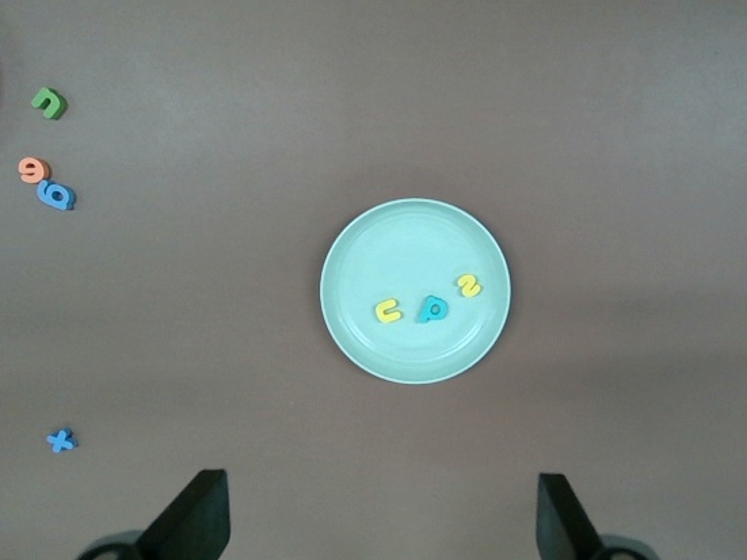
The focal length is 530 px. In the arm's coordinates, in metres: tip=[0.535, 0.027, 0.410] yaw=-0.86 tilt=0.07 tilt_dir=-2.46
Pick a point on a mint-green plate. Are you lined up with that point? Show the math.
Mint-green plate: pixel (406, 251)
Where the gripper would land: (408, 279)
Offset right in the picture: about -0.002 m
Offset up in the picture: about 0.031 m
Picture right, in the arm's axes = (cos(yaw), sin(yaw)) = (cos(-0.86), sin(-0.86)) = (0.652, -0.758)
Picture up, in the arm's axes = (-sin(yaw), cos(yaw)) = (0.758, 0.652)
Move = offset right * picture right + offset up * picture up = -0.002 * (0.652, -0.758) + 0.031 * (0.758, 0.652) = (0.022, 0.022) m
Target = tip + move = (0.535, 0.027) + (0.022, 0.022) = (0.557, 0.049) m
Distance to move = sqrt(0.022^2 + 0.022^2) = 0.031 m
Lined up (within 0.02 m)? 0.031 >= 0.02, so no
